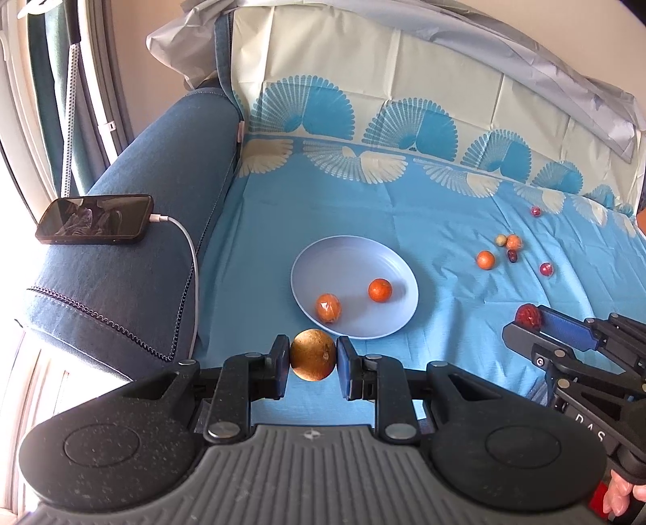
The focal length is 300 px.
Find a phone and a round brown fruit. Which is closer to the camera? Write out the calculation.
Phone: at (93, 219), depth ≈ 28.2 cm
Round brown fruit: at (313, 352), depth ≈ 13.1 cm
Comparison: 13.1 < 28.2
Closer to the camera: round brown fruit
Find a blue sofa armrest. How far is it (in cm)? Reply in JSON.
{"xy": [120, 307], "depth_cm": 25.5}
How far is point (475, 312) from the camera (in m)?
0.449
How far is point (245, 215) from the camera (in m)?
0.541
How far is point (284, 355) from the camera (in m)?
0.122
